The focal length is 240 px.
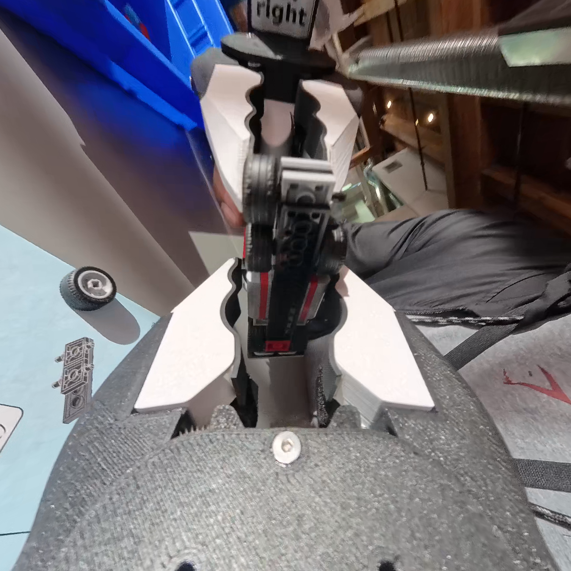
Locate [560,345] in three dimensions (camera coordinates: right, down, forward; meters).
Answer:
(0.214, 0.047, 0.187)

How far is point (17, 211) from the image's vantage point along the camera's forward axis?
0.109m

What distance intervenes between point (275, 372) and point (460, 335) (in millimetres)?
190

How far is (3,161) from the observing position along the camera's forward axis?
11.3 cm

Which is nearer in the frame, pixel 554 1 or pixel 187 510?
pixel 187 510

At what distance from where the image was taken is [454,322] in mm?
242

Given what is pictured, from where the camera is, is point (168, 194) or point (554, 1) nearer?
point (168, 194)

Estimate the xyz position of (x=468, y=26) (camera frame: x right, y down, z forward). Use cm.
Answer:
(209.9, -296.4, 274.3)

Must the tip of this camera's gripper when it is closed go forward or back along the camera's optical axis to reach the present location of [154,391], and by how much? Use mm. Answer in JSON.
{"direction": "back", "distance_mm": 87}

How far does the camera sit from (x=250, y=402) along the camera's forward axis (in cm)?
19.9

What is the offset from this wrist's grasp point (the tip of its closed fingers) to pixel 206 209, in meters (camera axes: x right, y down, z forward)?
(-0.091, -0.071, 0.122)

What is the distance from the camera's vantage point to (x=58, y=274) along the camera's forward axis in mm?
113

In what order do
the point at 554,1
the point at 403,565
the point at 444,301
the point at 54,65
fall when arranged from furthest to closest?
the point at 554,1 → the point at 444,301 → the point at 54,65 → the point at 403,565

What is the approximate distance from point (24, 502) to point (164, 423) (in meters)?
0.069

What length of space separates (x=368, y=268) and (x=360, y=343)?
1.058 feet

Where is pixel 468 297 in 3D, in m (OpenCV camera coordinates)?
(0.193, 0.013, 0.252)

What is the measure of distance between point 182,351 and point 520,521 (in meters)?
0.085

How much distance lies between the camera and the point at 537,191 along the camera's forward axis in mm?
2976

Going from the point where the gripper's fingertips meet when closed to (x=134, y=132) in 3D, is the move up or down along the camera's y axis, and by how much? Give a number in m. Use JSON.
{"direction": "up", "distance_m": 0.119}

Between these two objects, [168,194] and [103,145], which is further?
[168,194]

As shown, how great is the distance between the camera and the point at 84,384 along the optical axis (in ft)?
0.343

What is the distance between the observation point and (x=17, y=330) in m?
0.093

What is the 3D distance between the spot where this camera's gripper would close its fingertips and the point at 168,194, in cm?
14.4

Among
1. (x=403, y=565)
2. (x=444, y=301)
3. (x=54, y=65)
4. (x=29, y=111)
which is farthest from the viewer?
(x=444, y=301)

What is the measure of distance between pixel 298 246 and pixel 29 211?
131 millimetres

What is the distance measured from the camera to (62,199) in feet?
0.426

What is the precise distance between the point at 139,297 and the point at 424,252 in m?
0.321
